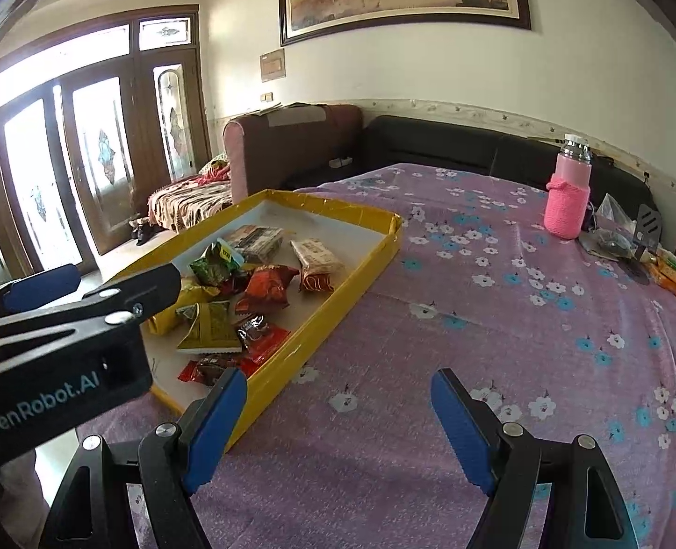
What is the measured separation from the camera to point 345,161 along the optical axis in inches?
66.24

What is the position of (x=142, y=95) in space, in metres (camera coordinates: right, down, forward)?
(-2.025, -1.928, 2.046)

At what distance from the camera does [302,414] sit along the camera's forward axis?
0.576 feet

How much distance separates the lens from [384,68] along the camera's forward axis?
1.579 m

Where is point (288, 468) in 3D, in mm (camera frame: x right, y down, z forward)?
(-30, 115, 141)

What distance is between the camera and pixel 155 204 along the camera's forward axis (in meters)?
2.208

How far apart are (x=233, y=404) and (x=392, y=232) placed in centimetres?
25.5

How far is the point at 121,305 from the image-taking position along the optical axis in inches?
2.78

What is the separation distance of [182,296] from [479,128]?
1.707 metres

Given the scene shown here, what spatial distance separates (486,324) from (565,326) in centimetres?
9.9

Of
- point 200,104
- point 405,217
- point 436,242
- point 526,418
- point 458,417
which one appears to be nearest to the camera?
point 458,417

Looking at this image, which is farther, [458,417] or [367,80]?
[367,80]

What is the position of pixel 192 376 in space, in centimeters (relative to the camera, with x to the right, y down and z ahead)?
(-10.5, 7.2, 17.8)

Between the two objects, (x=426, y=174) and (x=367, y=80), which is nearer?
(x=426, y=174)

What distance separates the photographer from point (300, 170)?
1.558m

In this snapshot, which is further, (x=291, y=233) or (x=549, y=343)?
(x=291, y=233)

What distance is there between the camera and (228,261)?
0.887 feet

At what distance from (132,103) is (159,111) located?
0.365 meters

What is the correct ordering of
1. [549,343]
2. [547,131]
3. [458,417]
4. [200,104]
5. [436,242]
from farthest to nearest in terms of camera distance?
[200,104] > [547,131] > [436,242] > [549,343] > [458,417]

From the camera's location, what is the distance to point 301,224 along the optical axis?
40.4 centimetres

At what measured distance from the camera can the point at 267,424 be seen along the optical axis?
167 millimetres

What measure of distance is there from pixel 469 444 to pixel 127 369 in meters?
0.099

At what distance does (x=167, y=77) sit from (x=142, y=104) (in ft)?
1.483
